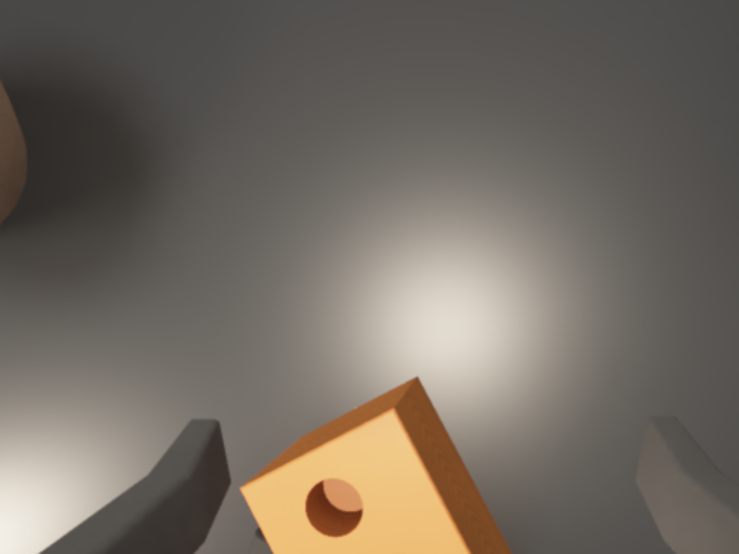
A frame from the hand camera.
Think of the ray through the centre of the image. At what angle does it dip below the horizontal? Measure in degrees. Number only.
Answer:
78
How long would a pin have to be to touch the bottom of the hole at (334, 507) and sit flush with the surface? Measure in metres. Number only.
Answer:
0.017
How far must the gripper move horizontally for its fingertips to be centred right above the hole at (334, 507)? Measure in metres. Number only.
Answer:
0.032
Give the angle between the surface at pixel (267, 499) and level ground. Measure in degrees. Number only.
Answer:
0
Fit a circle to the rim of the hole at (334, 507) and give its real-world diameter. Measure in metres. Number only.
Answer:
0.015
